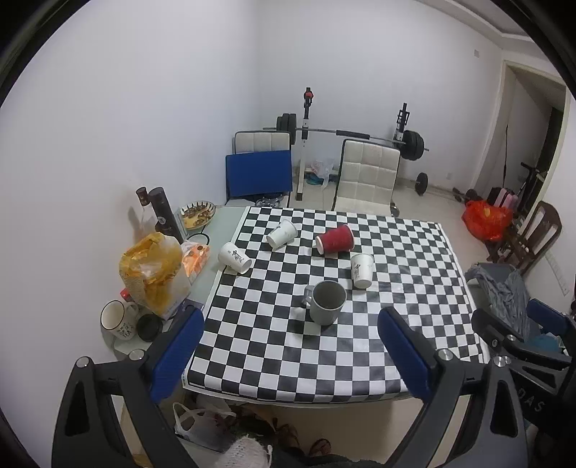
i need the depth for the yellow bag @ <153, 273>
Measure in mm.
393

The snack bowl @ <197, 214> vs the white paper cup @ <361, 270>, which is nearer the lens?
white paper cup

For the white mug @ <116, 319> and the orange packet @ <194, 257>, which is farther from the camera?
orange packet

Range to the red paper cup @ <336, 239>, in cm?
69.5

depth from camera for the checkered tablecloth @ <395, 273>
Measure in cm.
67.8

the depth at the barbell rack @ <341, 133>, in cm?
194.4

